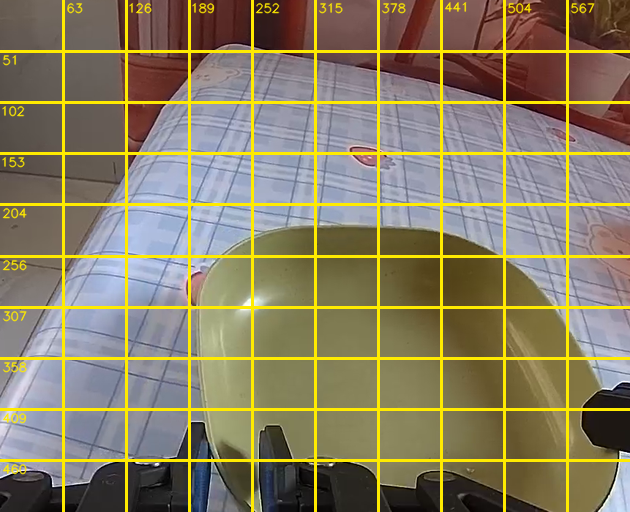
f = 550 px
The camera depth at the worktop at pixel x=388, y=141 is 15 inches.
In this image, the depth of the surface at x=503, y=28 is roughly 21 inches.
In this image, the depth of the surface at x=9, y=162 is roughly 43 inches.
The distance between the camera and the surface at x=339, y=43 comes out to 22 inches.
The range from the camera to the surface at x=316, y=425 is 7 inches.
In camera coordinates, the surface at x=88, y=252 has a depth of 10 inches.
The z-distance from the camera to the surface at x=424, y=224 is 12 inches.
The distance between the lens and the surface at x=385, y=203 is 13 inches.
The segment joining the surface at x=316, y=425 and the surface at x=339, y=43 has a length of 19 inches.
